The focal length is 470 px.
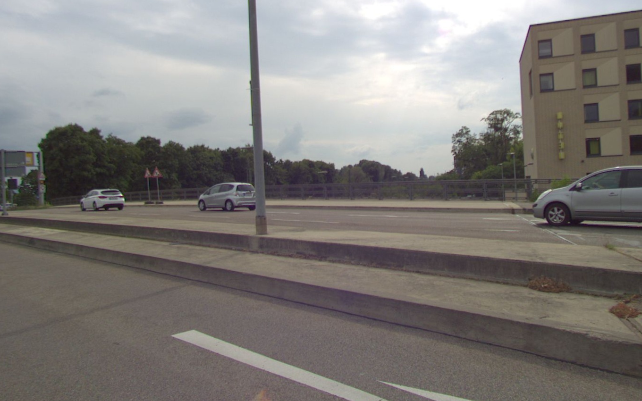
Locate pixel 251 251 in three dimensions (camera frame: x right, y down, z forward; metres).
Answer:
(-1.29, 0.92, 8.93)

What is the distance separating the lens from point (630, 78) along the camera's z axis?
38960mm

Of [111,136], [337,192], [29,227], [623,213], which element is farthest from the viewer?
[111,136]

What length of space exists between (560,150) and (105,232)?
35.7 metres

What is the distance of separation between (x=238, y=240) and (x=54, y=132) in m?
72.6

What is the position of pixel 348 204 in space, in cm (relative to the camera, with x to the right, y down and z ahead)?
(155, 21, 2642)

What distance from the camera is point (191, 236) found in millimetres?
10547

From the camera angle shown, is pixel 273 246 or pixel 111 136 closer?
pixel 273 246

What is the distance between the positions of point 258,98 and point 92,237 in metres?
7.22

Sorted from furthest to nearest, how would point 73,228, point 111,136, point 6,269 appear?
1. point 111,136
2. point 73,228
3. point 6,269

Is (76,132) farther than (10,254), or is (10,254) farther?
(76,132)

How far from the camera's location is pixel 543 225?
12.3 m

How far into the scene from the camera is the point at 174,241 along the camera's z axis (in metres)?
11.0

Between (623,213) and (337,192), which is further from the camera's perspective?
(337,192)

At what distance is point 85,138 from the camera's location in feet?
236

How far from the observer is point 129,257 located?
31.2 ft

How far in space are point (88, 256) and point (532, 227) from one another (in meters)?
10.5

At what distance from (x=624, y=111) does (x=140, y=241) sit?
126ft

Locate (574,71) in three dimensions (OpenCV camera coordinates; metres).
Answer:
(20.67, -10.21, 37.25)

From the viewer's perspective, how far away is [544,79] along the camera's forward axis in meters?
41.7

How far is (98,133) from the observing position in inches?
2949

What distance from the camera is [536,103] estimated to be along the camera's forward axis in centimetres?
3830

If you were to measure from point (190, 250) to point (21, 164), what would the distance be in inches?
698
